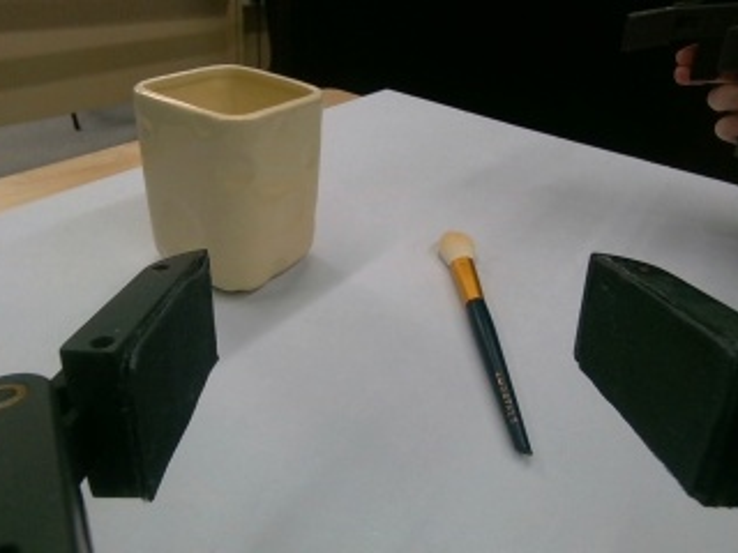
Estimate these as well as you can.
To bring the gold ferrule to the cup, is the motion to the right or to the left in the image?
[A] right [B] left
[B] left
Is the gripper opening of 4.5 cm wide enough to fit around the cup?
[A] No [B] Yes
[A] No
I need the image direction: is the cup up or down from the gold ferrule in this shot?
[A] up [B] down
[A] up
